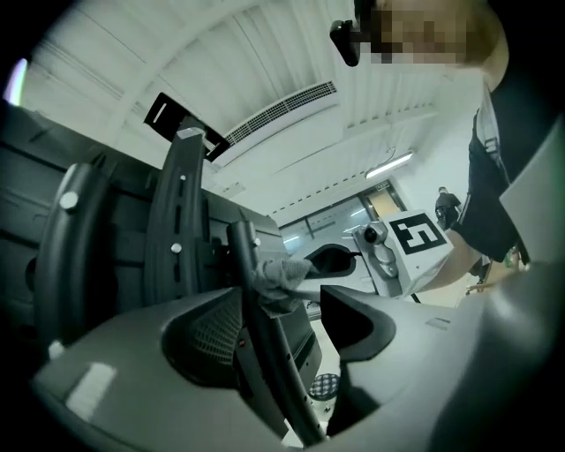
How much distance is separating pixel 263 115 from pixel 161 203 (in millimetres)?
1302

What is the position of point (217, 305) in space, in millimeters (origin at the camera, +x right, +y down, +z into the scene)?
(-35, 45, 62)

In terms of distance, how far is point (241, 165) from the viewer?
1450mm

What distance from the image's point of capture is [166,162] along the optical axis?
16.4cm

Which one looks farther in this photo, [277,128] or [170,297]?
[277,128]

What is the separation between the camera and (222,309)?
0.066 meters

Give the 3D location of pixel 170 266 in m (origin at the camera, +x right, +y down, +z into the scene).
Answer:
(-0.129, 0.050, 0.124)

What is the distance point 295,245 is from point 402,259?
3.696m

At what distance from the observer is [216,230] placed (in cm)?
32.1

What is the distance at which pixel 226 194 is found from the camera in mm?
2220

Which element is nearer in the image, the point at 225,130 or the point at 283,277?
the point at 283,277

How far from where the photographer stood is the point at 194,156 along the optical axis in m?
0.224

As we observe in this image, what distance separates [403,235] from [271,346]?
8.69 inches

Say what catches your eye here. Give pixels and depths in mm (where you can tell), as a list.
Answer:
- cloth [277,274]: 122 mm
- black stand bar [264,353]

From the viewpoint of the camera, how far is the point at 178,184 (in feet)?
0.569

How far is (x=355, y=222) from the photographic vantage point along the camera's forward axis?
11.060 ft

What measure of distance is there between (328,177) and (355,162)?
0.671 metres

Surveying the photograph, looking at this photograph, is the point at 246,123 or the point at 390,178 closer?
the point at 246,123
